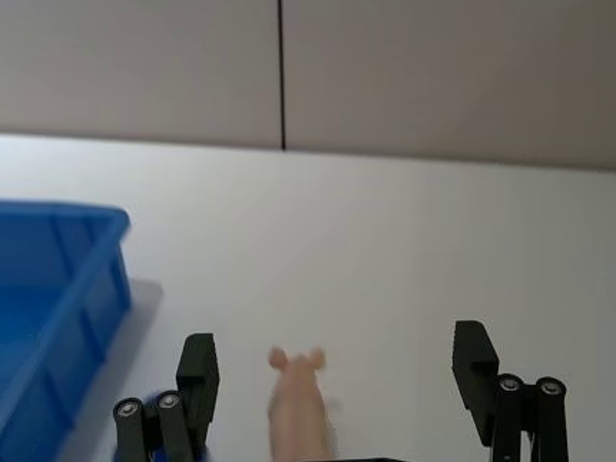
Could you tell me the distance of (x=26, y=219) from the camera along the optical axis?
1.212 feet

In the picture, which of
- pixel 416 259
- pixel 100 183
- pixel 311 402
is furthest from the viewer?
pixel 100 183

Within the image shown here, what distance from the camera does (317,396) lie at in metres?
0.340

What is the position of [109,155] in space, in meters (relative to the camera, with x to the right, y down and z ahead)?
(-0.199, -0.077, 0.566)

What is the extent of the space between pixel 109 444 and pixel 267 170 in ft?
0.988

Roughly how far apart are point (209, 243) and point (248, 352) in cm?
12.1

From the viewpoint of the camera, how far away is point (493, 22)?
19.31 inches

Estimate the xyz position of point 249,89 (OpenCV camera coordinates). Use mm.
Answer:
(-58, -143, 562)

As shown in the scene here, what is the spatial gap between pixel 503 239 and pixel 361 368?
19.1 centimetres

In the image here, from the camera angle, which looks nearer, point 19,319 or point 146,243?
point 19,319

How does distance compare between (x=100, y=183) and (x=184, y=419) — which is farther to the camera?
(x=100, y=183)

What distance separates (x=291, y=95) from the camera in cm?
56.1

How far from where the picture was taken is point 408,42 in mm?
513

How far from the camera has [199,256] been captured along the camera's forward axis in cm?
44.6

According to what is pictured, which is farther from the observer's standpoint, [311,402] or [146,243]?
[146,243]

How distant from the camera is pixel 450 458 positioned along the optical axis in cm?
31.4

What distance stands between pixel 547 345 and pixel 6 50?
567 mm

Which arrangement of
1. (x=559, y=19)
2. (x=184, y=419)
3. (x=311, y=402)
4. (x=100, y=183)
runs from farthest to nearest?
(x=100, y=183) → (x=559, y=19) → (x=311, y=402) → (x=184, y=419)

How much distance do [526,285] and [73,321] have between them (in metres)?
0.317

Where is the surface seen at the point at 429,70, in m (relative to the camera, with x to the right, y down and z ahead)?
(0.115, -0.153, 0.527)

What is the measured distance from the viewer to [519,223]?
1.621 feet

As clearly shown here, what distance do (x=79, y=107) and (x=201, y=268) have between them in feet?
0.915

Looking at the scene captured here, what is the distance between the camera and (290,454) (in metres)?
0.307
